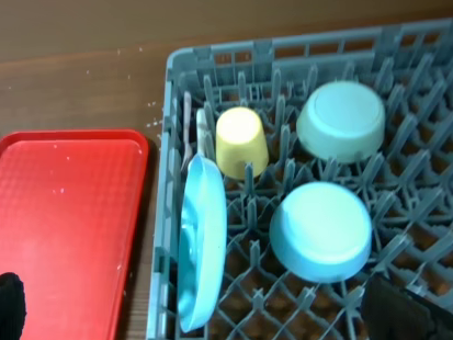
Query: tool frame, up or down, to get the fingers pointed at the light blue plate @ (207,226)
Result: It's down.
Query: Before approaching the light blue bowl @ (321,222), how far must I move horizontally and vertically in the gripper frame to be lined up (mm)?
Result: You'd move 139 millimeters right and 151 millimeters down.
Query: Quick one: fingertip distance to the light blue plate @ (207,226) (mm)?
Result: Approximately 205 millimeters.
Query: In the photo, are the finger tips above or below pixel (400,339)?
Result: The finger tips appear above pixel (400,339) in the photo.
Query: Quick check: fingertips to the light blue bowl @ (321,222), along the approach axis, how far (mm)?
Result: 255 millimeters along the approach axis.
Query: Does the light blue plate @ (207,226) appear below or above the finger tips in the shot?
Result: In the shot, the light blue plate @ (207,226) is above the finger tips.
